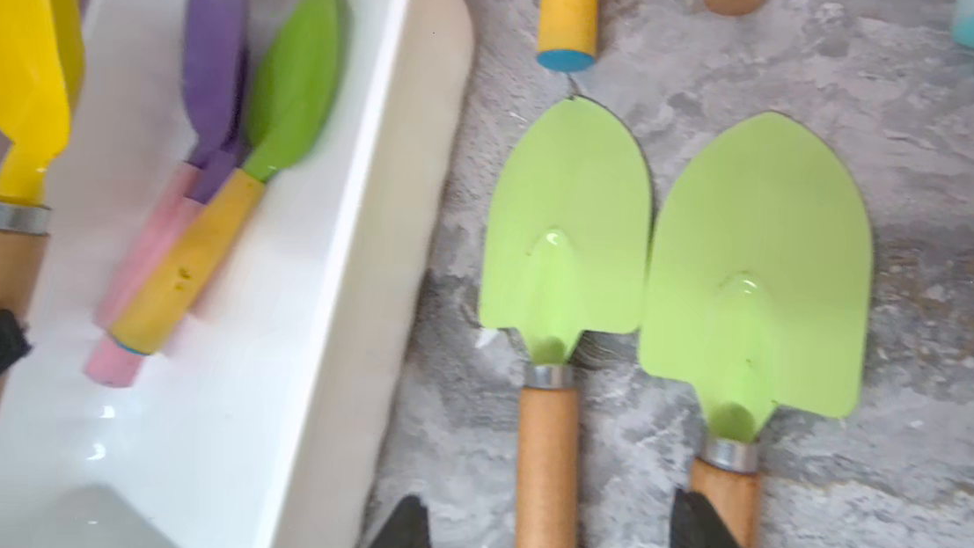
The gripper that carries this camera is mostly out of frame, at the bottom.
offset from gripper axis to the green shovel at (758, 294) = 67 mm right / 30 mm down
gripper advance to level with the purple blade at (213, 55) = 275 mm
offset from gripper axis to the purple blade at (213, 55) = 202 mm left / 2 mm up
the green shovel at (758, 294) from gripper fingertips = 126 mm
